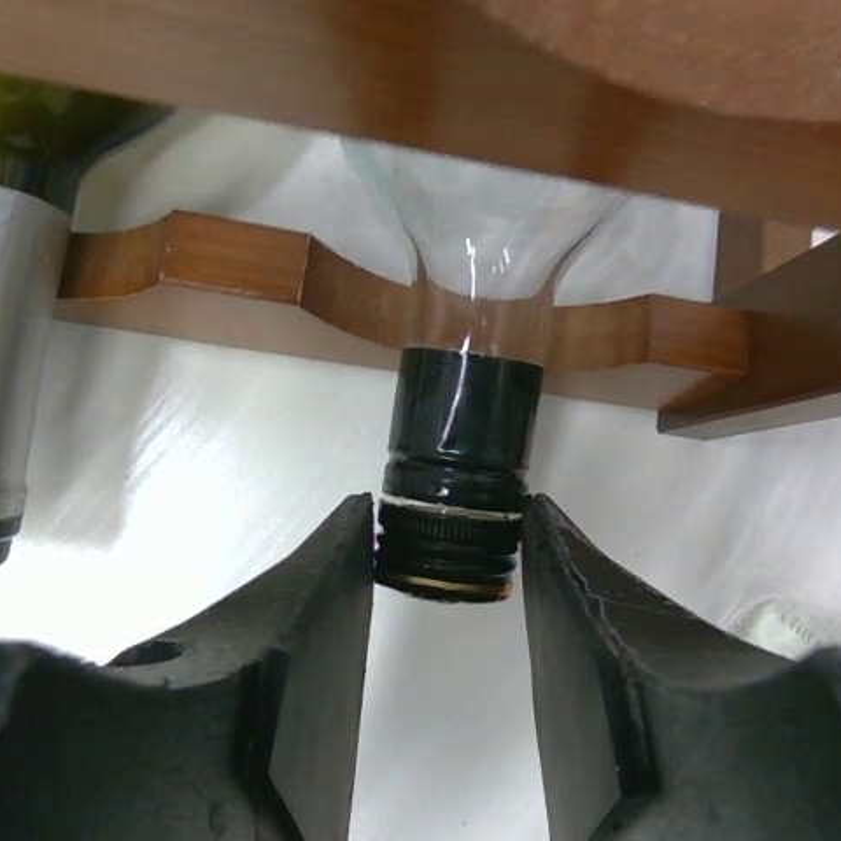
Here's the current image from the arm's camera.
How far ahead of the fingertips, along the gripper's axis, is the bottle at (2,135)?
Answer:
4.0cm more.
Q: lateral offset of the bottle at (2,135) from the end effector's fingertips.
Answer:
That's 7.7cm left.
